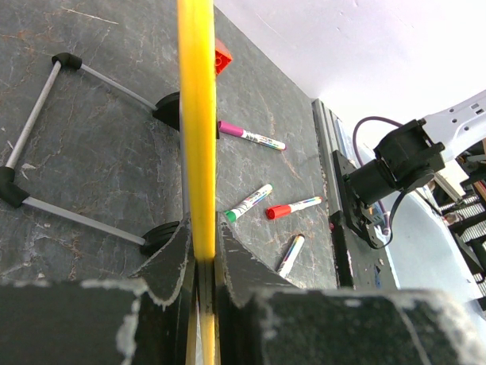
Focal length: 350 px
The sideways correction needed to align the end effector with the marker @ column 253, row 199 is 2 in right.
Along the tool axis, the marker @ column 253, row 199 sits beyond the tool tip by 5 in.
